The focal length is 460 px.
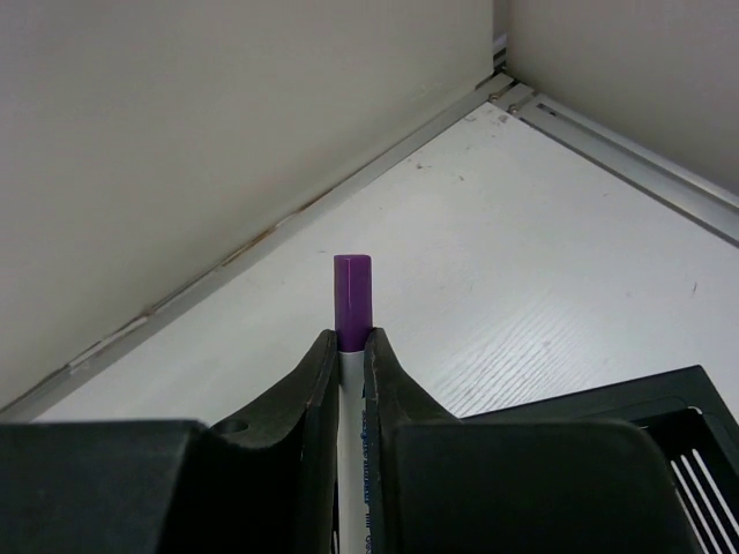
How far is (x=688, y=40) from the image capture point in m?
0.35

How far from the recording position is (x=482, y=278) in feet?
1.23

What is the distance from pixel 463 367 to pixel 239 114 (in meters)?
0.27

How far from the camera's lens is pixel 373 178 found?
0.47 metres

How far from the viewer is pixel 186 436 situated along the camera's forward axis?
3.8cm

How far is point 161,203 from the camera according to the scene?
38.1 centimetres

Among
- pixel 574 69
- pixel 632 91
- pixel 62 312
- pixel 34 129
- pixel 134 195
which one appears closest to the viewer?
pixel 34 129

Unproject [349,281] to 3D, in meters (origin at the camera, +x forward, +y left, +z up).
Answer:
(0.144, 0.007, 0.000)

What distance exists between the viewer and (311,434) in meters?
0.08

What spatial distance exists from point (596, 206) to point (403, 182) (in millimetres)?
174

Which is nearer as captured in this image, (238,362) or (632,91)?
(238,362)

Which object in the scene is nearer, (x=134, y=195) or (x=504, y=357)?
(x=504, y=357)

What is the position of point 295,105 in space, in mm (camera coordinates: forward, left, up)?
(399, 67, 153)

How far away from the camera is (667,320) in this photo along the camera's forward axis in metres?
0.33

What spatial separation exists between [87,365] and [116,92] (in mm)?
248

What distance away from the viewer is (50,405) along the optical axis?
0.40 m

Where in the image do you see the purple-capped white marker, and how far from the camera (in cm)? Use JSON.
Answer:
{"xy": [352, 283], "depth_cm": 14.4}

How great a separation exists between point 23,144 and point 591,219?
423 mm
